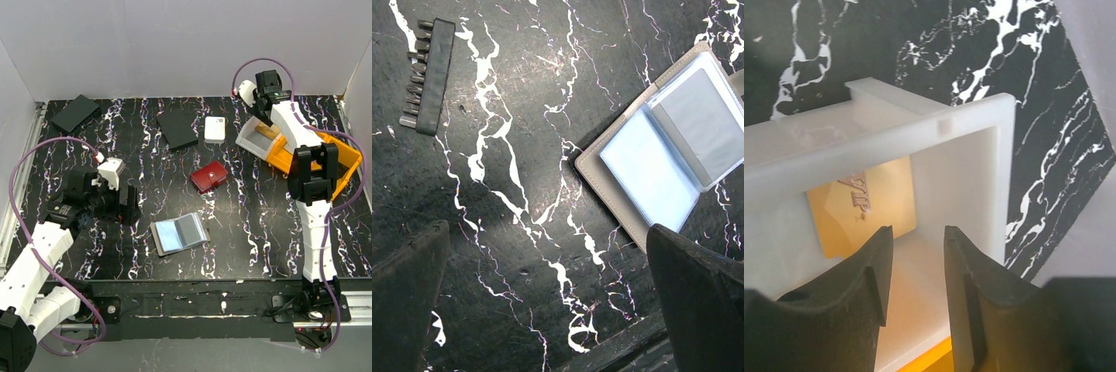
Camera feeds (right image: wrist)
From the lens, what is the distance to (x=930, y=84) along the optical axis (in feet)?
0.666

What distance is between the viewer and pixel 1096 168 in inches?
14.49

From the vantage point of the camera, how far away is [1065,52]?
26.4cm

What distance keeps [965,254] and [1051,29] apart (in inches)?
8.25

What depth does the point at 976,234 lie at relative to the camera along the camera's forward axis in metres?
0.172

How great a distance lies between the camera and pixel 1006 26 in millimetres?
219

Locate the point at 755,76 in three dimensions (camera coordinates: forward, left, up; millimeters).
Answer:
(148, 78, 49)

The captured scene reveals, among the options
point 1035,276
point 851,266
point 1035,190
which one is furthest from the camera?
point 1035,276

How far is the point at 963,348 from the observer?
0.082 m

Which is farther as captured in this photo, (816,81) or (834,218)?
(834,218)

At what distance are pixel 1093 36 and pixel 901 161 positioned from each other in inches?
6.91

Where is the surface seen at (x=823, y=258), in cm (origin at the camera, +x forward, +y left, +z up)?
(20.1, 6.4, -4.4)

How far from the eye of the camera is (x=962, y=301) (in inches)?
3.25

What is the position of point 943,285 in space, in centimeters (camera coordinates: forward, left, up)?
(19.0, -0.7, -5.7)

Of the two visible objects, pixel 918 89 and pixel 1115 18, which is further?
pixel 1115 18

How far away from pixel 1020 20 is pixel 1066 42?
5.8cm

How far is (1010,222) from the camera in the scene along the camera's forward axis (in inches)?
12.27

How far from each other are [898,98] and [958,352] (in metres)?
0.103

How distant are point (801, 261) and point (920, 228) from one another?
0.247 feet

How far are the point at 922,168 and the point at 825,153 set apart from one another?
9.8 centimetres

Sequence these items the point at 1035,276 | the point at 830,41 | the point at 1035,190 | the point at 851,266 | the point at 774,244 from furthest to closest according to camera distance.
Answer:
1. the point at 1035,276
2. the point at 1035,190
3. the point at 774,244
4. the point at 830,41
5. the point at 851,266

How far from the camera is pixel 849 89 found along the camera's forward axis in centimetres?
17.2

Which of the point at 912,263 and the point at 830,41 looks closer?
the point at 830,41
